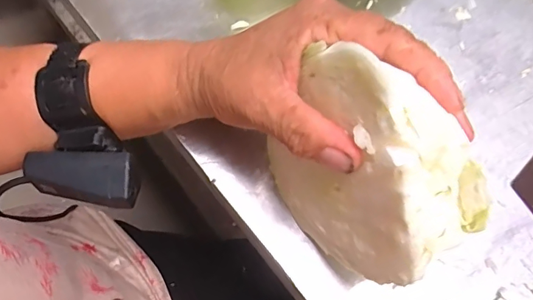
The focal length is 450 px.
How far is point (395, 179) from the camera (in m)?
0.211
